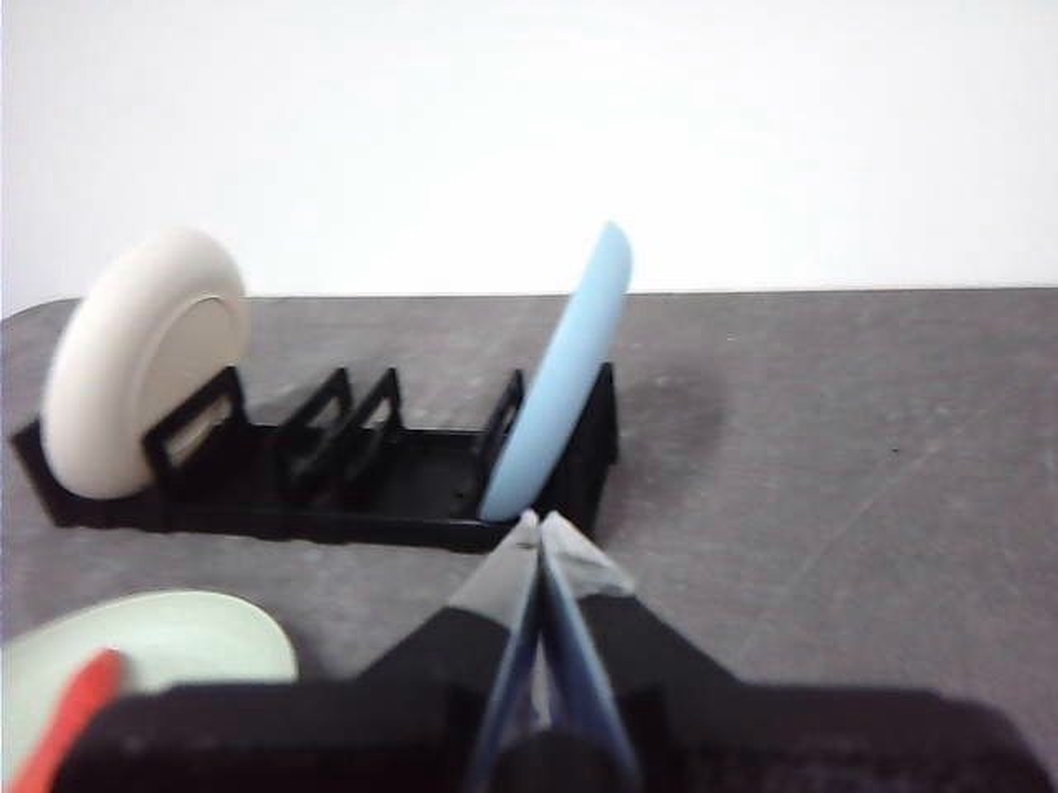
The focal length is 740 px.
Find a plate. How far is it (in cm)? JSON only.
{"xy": [162, 321], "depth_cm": 47.0}
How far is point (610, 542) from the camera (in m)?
0.467
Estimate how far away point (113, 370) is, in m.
0.447
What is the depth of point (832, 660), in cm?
37.4
